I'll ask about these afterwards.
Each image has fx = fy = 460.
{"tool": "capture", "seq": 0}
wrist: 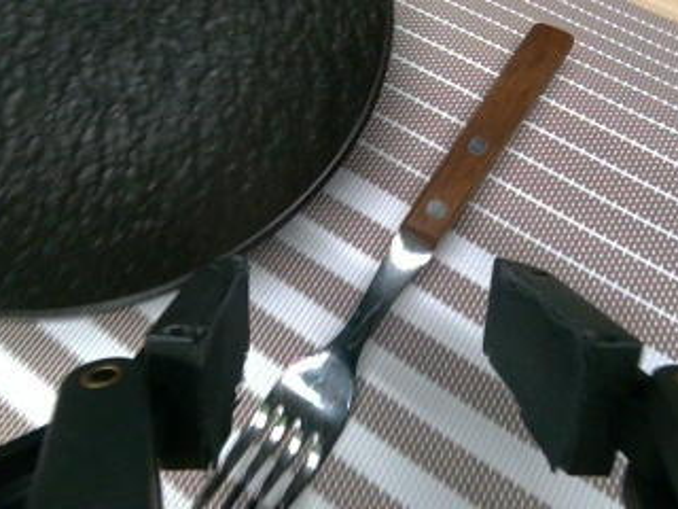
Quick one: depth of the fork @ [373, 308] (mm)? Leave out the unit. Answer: 148
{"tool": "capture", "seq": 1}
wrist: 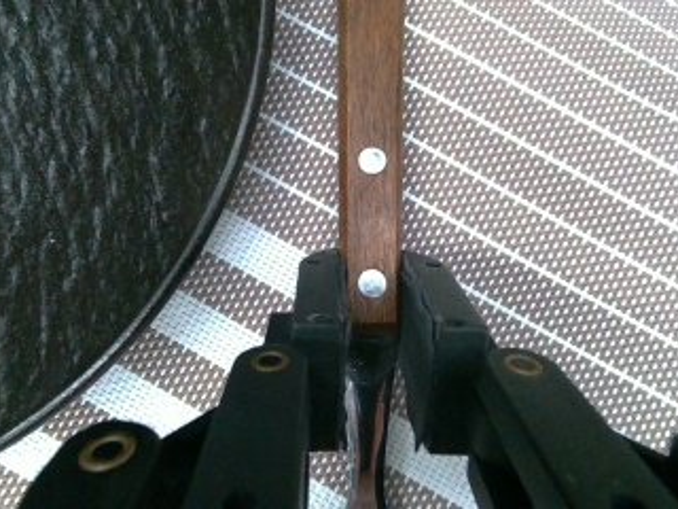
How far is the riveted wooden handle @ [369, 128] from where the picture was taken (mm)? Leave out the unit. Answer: 88
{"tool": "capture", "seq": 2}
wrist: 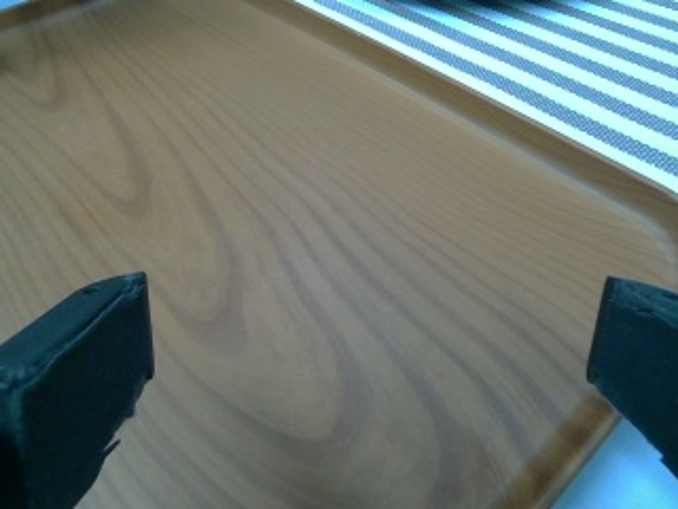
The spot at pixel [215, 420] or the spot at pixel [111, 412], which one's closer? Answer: spot at pixel [111, 412]
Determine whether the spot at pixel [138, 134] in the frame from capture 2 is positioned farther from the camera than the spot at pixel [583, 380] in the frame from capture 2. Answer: yes
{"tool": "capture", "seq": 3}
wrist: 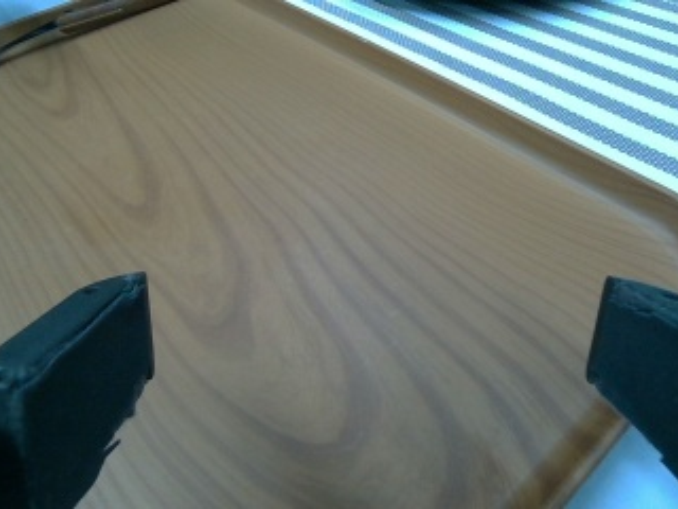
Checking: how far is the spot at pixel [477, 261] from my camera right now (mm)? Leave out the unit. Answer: 164
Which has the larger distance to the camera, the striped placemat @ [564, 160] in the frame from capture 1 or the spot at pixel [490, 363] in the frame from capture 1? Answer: striped placemat @ [564, 160] in the frame from capture 1
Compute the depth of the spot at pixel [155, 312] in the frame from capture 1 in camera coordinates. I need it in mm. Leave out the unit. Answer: 89
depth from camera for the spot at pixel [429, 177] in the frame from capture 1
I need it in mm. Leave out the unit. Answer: 117
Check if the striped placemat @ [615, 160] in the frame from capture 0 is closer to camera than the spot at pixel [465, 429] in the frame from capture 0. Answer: no
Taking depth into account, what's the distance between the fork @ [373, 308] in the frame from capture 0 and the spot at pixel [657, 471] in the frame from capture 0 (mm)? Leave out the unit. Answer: 91
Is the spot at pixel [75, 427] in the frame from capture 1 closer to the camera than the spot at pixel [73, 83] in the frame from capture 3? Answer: yes
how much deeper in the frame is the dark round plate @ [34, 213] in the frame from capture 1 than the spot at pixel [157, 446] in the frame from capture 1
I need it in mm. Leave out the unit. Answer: 45
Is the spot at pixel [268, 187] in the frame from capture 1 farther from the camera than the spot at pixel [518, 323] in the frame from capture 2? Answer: no
